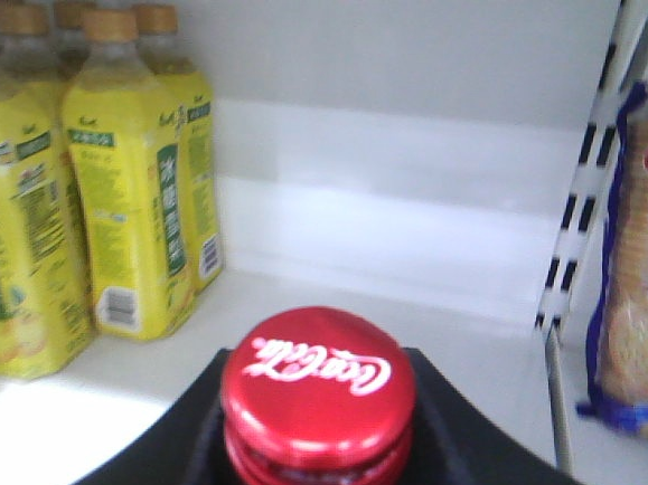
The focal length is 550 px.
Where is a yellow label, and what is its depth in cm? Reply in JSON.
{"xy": [122, 131], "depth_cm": 32.8}
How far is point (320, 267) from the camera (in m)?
0.47
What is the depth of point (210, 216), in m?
0.46
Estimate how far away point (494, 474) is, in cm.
7.0
